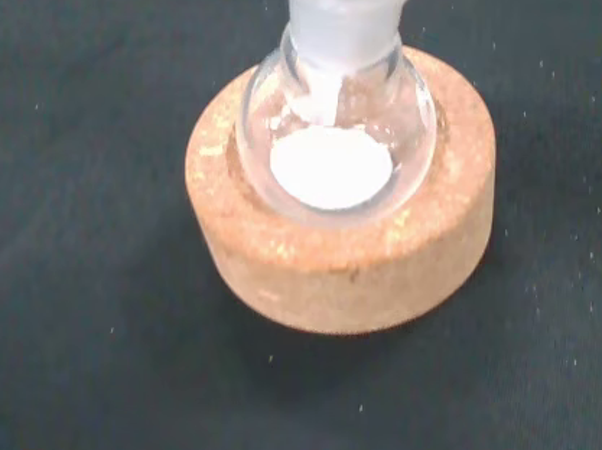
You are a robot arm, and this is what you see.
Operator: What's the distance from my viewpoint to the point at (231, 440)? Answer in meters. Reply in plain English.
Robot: Seen from the camera, the point at (231, 440) lies at a depth of 0.210 meters.
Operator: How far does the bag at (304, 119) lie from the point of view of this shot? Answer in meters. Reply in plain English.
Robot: I'd need a view that shows the bag, and this one doesn't.
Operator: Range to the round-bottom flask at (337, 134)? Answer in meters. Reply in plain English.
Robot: The round-bottom flask at (337, 134) is at a depth of 0.210 meters.
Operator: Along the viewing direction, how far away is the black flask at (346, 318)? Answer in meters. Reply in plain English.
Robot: I can't find the black flask in this picture.
